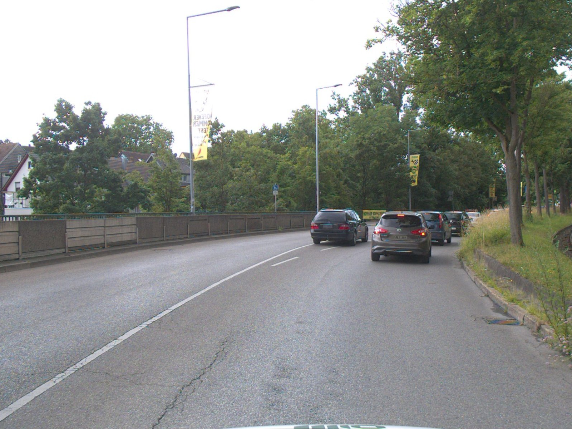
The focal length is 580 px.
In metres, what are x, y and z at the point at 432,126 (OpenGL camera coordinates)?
(5.17, 2.99, -20.23)

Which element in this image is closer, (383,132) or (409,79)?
(409,79)

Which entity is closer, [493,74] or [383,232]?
[493,74]

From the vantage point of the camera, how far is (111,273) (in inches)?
532

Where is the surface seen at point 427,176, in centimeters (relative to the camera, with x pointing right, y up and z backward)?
(1905, 492, -7709)

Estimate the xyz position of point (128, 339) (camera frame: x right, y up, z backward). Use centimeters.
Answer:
(-182, -138, -677)

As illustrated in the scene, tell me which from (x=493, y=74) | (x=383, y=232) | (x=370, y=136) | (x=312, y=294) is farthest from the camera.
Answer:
(x=370, y=136)

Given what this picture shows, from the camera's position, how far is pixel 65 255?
1612cm

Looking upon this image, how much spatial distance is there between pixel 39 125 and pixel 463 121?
23.5 m

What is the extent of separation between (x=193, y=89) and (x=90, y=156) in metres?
6.65

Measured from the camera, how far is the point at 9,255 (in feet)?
45.0

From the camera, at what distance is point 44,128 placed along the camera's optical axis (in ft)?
101

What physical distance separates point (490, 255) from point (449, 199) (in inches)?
2589

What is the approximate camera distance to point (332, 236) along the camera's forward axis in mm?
23195

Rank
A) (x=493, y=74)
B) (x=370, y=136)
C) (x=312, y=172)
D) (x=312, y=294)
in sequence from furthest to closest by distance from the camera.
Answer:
(x=370, y=136), (x=312, y=172), (x=493, y=74), (x=312, y=294)

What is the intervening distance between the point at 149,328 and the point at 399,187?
62.4 m

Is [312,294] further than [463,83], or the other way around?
[463,83]

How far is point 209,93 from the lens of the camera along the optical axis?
28.2 metres

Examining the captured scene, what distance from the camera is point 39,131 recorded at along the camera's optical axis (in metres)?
31.8

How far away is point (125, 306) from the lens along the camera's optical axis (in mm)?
9104

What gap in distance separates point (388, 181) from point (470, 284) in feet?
182

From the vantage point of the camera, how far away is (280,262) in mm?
16522

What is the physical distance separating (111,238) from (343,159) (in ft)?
160
